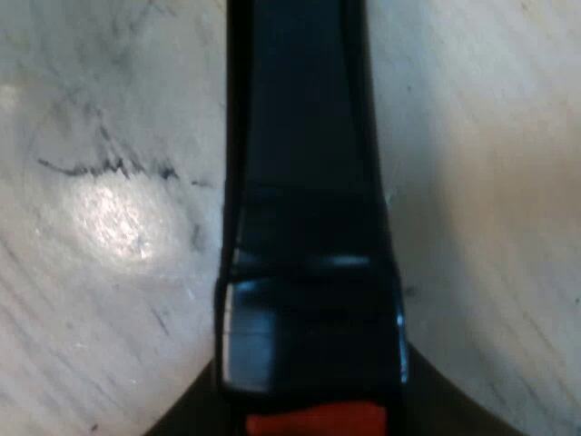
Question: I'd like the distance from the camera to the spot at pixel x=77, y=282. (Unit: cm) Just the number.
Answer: 12.8

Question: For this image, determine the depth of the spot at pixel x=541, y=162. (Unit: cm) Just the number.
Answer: 12.3

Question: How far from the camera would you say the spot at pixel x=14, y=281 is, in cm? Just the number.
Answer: 12.8

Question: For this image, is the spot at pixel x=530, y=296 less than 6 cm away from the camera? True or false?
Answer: False

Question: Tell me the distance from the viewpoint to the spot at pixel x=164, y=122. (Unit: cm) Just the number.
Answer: 12.6

